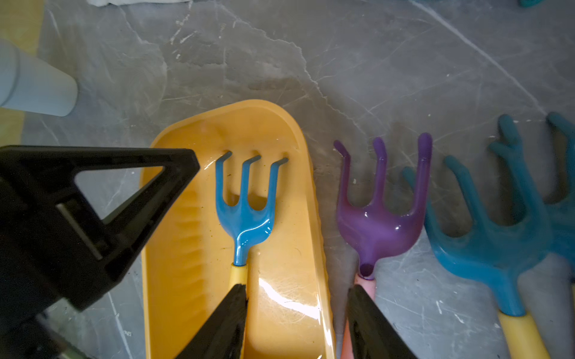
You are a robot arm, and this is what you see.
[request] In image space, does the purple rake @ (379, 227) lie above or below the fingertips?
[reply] above
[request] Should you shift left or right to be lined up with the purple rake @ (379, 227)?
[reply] right
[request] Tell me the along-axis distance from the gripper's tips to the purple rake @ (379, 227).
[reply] 0.072 m
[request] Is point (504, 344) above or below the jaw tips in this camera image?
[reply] below
